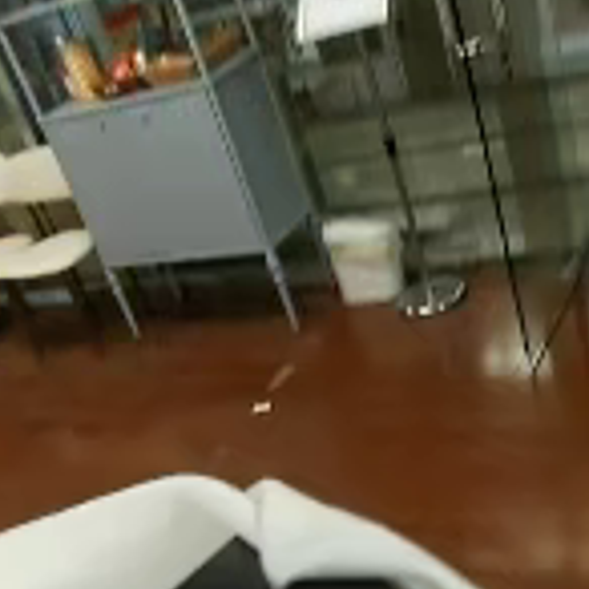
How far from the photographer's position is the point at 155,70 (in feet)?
12.789

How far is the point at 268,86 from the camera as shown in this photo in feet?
13.467

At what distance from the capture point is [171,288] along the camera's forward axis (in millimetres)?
4737

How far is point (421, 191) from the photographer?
4085 mm

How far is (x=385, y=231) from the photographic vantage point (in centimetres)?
407.2

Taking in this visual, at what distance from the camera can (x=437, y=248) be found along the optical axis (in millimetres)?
4180

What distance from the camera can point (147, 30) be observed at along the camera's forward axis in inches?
150.85

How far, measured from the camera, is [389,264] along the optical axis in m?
4.131

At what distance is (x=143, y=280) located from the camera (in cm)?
479.1
